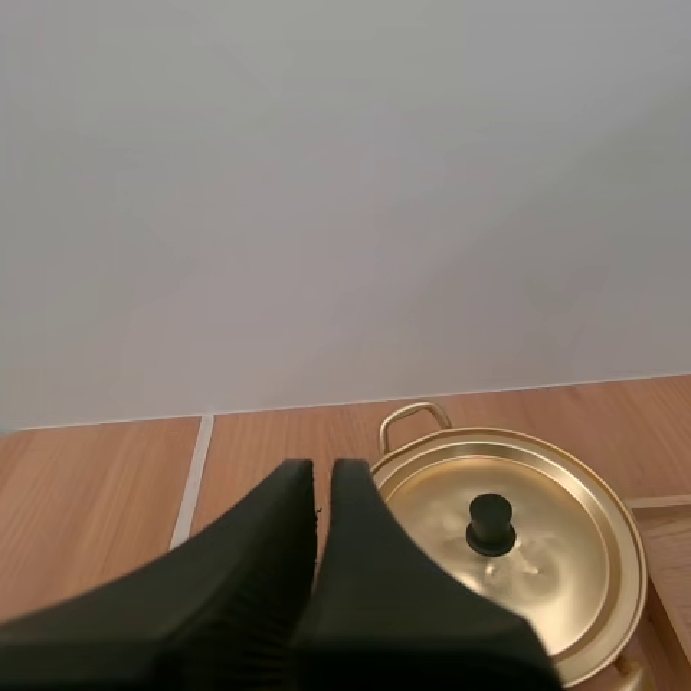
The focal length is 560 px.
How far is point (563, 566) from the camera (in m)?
0.30
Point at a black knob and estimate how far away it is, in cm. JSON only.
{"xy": [491, 533], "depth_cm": 29.7}
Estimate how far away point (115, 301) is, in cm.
43.6
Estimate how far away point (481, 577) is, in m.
0.30
